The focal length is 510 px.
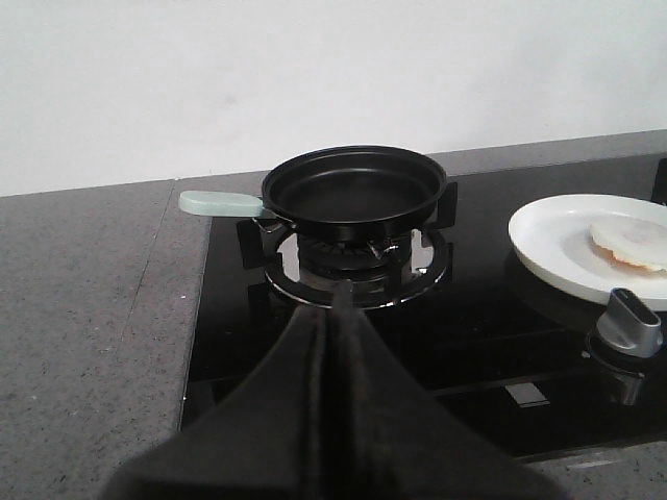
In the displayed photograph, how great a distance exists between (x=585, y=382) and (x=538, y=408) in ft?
0.144

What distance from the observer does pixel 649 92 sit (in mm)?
772

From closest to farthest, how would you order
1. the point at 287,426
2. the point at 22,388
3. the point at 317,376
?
the point at 287,426 → the point at 317,376 → the point at 22,388

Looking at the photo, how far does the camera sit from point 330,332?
0.367 ft

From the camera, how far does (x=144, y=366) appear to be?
393 millimetres

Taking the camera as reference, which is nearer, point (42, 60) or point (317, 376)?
point (317, 376)

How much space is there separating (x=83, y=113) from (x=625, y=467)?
678mm

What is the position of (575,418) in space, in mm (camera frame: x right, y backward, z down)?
(152, -326, 121)

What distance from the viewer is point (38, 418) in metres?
0.353

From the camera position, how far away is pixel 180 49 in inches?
25.46

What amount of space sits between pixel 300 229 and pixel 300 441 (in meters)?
0.352

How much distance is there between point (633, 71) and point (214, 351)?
714 millimetres

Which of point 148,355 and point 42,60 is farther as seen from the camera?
point 42,60

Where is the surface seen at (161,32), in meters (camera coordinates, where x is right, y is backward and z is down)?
(-0.214, -0.634, -0.239)

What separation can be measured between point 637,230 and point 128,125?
2.010ft

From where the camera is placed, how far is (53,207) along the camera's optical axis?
2.175ft

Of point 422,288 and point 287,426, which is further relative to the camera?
point 422,288

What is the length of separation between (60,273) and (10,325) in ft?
0.267

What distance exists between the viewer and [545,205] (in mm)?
536

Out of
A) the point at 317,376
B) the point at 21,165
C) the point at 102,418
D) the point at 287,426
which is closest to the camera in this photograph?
the point at 287,426

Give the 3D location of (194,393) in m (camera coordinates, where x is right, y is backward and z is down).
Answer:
(-0.099, -0.362, 0.117)

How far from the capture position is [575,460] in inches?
11.81

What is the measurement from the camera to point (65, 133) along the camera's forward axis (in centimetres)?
67.4
